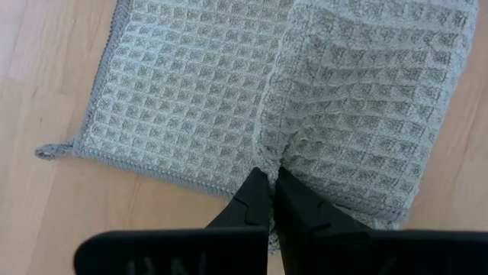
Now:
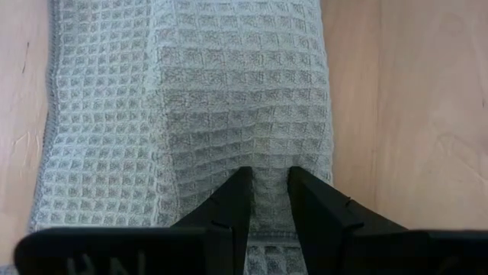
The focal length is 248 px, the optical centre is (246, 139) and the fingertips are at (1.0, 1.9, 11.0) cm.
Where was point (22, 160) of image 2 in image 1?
[83, 40]
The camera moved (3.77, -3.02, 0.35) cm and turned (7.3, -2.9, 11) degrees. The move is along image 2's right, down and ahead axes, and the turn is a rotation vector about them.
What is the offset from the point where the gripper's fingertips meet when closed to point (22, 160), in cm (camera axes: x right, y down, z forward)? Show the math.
Match in image 1: (83, 40)
Lens distortion: small
With the camera's turn undone = (83, 40) rotated by (-7.3, 2.9, -11) degrees = (93, 106)
Parallax in x = 93 - 22 = 71 px
Pixels from centre = 93 - 246 = -153 px
Depth = (focal length × move right - pixels from centre × move ahead) / parallax = (248 × 3.77 - (-153) × 0.35) / 71 = (934.96 - (-53.55)) / 71 = 988.51 / 71 = 13.9 cm
Right of the camera ≈ -12.7 cm
Down from the camera ≈ 1.1 cm
From the fingertips = (right, down, depth) - fingertips = (-12.7, 1.1, 13.9) - (1.0, 1.9, 11.0) = (-13.7, -0.8, 2.9) cm
Would the fingertips close on that exact spot? no
